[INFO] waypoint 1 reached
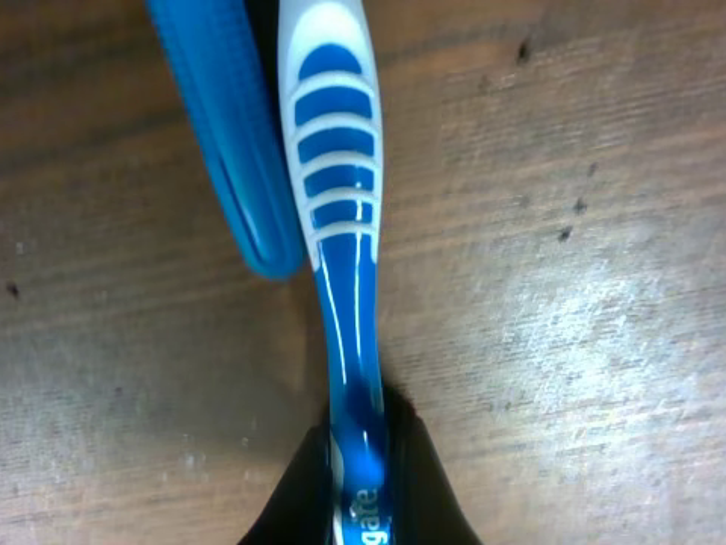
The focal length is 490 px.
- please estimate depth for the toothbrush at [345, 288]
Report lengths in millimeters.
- ~73 millimetres
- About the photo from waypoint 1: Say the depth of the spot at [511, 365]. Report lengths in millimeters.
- ~92 millimetres
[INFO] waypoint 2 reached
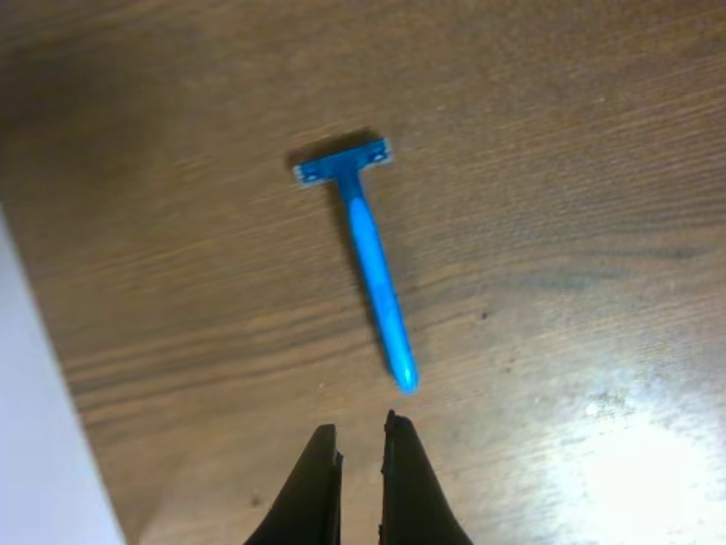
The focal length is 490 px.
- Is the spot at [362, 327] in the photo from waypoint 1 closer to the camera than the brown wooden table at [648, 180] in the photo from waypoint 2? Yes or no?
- Yes
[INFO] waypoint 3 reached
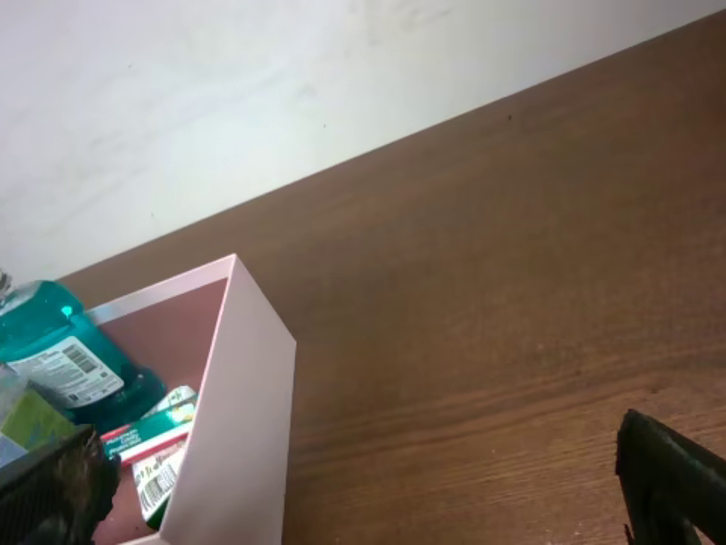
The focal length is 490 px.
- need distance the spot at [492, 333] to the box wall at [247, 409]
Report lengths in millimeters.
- ~158 millimetres
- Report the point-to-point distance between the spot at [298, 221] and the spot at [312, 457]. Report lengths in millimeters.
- ~298 millimetres
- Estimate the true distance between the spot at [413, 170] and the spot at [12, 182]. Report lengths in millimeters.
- ~517 millimetres
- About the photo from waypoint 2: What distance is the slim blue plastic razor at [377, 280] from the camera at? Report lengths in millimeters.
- ~221 millimetres
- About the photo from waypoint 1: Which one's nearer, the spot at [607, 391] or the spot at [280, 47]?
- The spot at [280, 47]
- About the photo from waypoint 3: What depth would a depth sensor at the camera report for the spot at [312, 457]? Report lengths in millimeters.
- ~295 millimetres
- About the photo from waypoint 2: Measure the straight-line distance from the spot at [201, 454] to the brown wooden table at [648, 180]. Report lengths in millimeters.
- ~248 millimetres
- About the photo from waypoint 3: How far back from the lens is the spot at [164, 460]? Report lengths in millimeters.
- ~290 millimetres
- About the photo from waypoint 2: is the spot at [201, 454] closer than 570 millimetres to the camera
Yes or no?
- Yes
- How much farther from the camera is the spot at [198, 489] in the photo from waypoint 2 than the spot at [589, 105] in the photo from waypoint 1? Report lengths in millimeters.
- 166 millimetres
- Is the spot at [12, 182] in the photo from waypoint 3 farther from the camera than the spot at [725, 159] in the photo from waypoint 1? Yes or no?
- Yes
